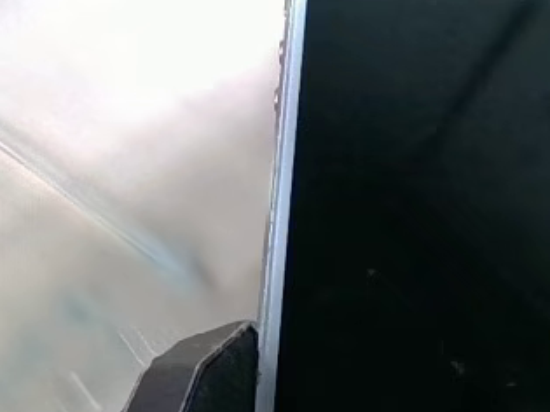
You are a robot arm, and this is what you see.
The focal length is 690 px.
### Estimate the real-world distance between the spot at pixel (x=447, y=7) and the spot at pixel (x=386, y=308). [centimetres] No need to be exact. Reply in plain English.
About 6 centimetres.

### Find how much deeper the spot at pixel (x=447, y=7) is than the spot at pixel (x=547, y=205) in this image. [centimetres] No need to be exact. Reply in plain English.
Something like 2 centimetres.

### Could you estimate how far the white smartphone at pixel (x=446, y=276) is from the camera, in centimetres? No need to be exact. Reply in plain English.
Approximately 10 centimetres.

